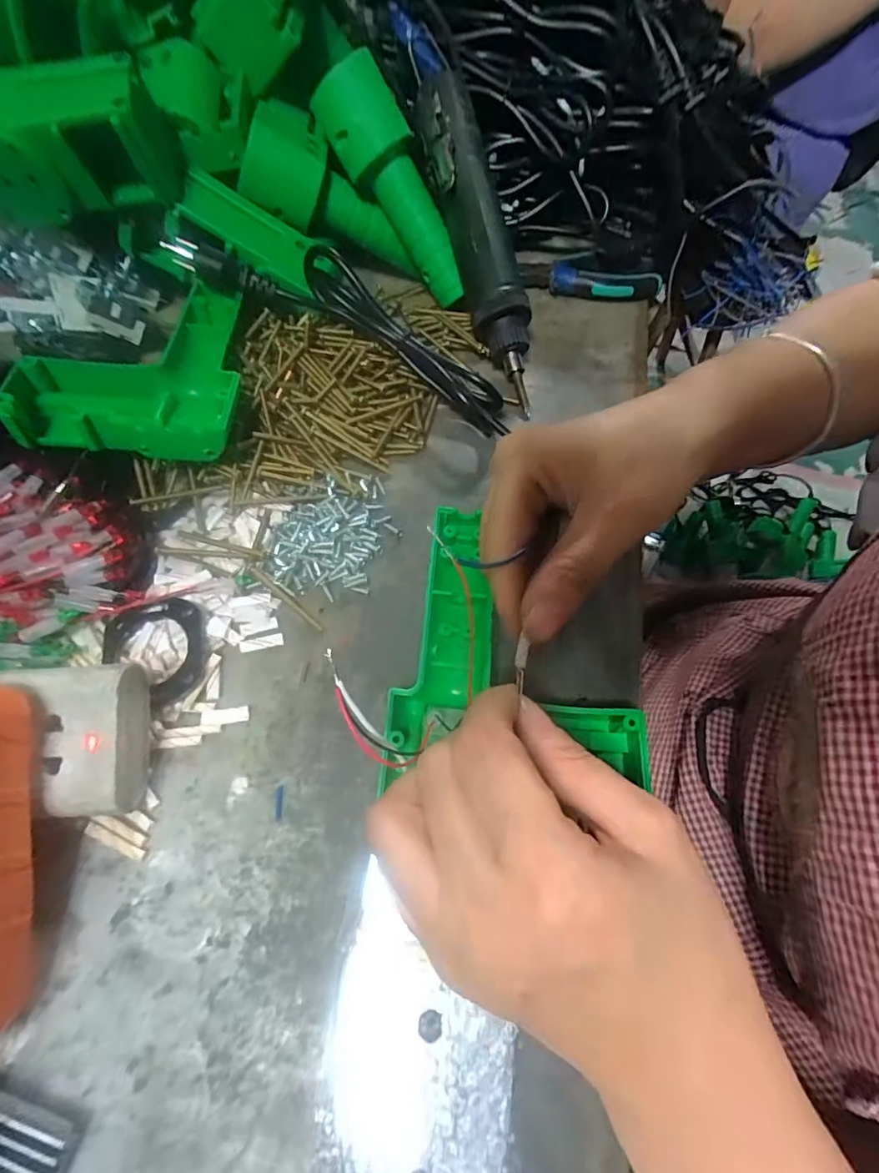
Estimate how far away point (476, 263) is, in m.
0.333
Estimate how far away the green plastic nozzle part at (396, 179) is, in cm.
35.4
